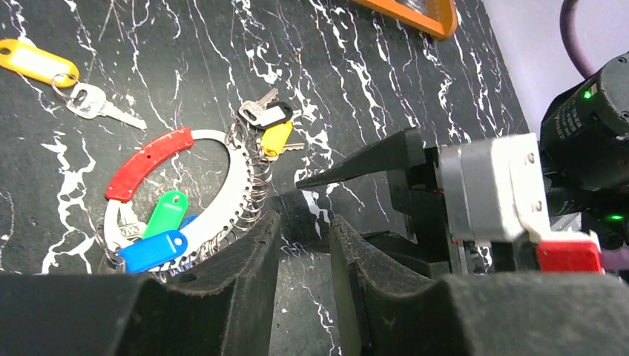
Q1. Suppose the image is rotated so its left edge becomes the top edge. Would the yellow key at pixel <29, 61> be above or below the blue key at pixel <160, 248>?
A1. Above

Q2. Want the yellow key at pixel <29, 61> farther from the image centre? Push it from which side, right or left?
A2. Right

Q3. If the robot turned its wrist camera as little as possible so that the green key at pixel <171, 207> just slipped out of view, would it turn right or left?
A3. Right

